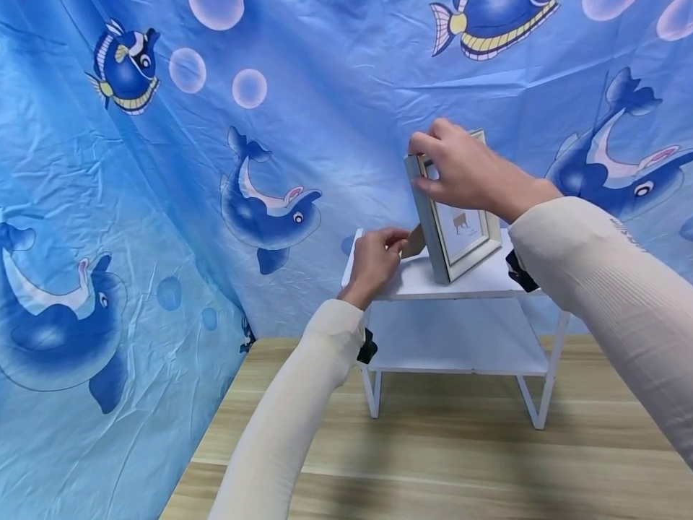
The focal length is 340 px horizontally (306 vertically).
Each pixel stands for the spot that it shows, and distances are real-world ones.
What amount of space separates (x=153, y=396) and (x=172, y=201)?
451mm

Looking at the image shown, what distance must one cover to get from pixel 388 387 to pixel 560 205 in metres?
0.570

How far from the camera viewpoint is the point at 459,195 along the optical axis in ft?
1.123

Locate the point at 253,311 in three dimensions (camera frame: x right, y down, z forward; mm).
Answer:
(-245, 149, 870)

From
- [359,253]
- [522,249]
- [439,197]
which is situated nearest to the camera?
[522,249]

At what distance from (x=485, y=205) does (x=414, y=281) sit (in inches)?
7.81

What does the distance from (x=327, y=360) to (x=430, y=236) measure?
0.728ft

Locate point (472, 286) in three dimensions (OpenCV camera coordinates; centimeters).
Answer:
(17.2, 4.0, 46.7)

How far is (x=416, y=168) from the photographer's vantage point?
1.347ft

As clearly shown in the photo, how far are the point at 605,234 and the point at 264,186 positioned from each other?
56.8 cm

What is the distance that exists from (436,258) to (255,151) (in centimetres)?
40.8

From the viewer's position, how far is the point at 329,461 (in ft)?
1.965

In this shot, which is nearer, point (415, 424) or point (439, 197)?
point (439, 197)

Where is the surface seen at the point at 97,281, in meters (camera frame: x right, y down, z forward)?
(-0.394, 0.038, 0.511)

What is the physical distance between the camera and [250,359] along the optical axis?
848mm

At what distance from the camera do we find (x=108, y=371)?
499 mm

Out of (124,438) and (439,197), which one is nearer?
(439,197)

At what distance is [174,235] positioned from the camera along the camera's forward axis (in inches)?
26.44

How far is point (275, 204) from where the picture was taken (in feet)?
2.261

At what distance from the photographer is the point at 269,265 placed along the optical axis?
2.542ft

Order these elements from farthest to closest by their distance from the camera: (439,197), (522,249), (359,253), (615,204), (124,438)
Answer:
1. (615,204)
2. (124,438)
3. (359,253)
4. (439,197)
5. (522,249)

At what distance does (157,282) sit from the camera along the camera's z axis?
62.4 centimetres

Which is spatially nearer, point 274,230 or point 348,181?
point 348,181
